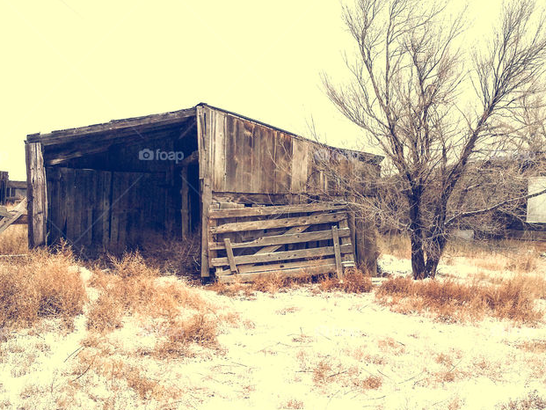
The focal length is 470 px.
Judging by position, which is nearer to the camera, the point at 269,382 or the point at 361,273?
the point at 269,382

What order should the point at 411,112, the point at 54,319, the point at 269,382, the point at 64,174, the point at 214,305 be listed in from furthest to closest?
the point at 64,174, the point at 411,112, the point at 214,305, the point at 54,319, the point at 269,382

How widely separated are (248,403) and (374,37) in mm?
9562

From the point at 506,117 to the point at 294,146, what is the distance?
204 inches

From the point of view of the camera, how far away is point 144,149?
13945mm

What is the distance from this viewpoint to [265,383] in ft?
17.6

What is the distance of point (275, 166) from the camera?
11.9 m

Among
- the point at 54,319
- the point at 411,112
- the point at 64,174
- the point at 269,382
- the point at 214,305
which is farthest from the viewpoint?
the point at 64,174

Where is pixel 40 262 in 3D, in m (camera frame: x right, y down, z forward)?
(-4.35, 1.09, 9.39)

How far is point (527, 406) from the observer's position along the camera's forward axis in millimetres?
4458

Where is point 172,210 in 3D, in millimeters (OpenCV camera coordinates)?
(-2943, 174, 14473)

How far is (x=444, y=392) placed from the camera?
4.93 m

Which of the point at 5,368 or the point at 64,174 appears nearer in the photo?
the point at 5,368

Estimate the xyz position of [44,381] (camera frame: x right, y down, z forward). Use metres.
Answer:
(-2.42, 1.88, 5.30)

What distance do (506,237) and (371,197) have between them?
28.7 ft

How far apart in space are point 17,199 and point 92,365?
18451 millimetres

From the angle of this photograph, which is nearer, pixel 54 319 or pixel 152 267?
pixel 54 319

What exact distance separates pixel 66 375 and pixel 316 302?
4957mm

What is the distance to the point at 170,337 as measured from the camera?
664cm

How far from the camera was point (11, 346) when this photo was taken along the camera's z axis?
624 centimetres

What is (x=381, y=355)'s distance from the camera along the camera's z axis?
6.04 m

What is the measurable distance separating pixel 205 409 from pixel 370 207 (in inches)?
287

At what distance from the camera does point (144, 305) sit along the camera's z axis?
8091 mm
